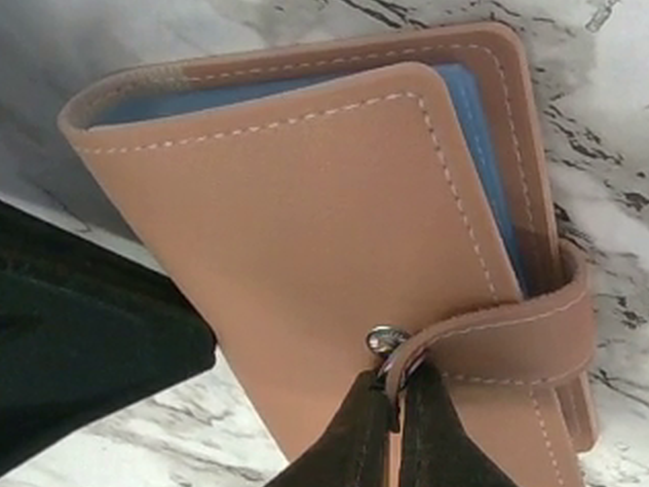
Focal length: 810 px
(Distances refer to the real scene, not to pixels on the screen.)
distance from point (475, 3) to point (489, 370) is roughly 60 mm
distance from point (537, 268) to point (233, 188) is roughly 54 mm
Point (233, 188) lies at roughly 126 mm from the camera.
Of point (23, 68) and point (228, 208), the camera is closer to point (228, 208).
